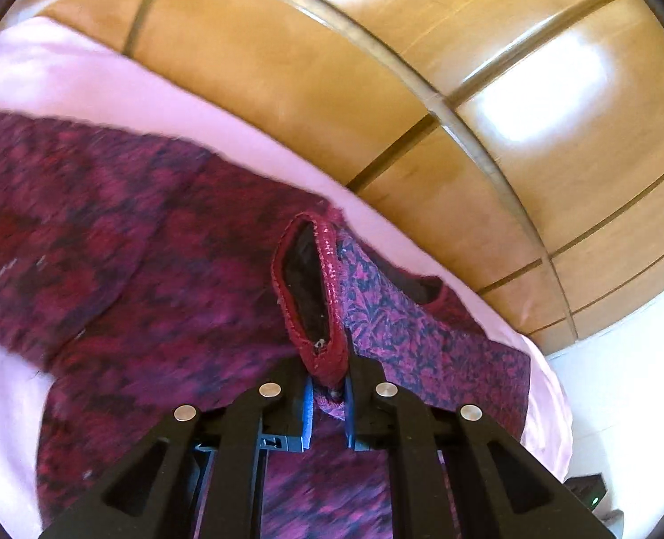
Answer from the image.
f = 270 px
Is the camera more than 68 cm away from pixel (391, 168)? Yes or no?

no

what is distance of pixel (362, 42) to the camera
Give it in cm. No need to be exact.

23 cm

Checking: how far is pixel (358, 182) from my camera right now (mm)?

389 mm

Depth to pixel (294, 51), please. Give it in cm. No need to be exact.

25 cm

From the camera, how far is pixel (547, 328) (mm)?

684 mm

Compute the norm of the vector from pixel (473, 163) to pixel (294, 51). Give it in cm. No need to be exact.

28 cm

